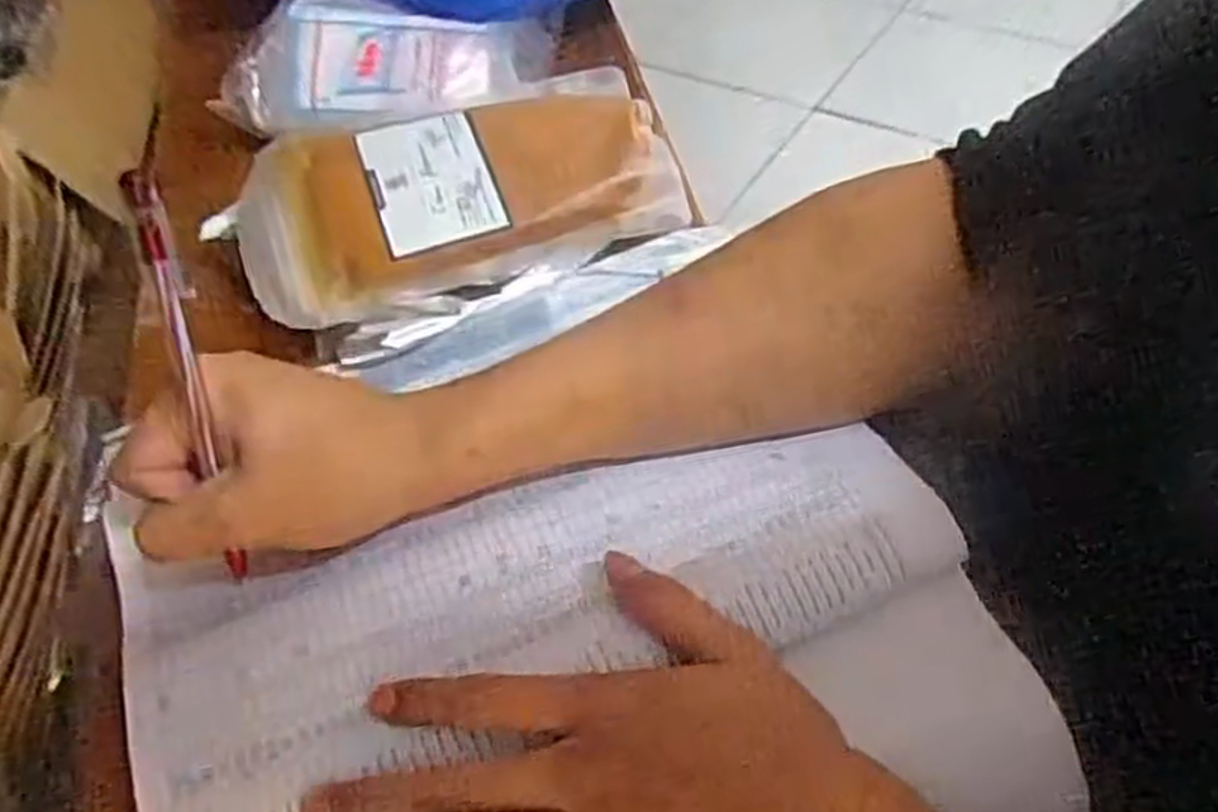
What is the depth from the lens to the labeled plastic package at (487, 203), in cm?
51.6
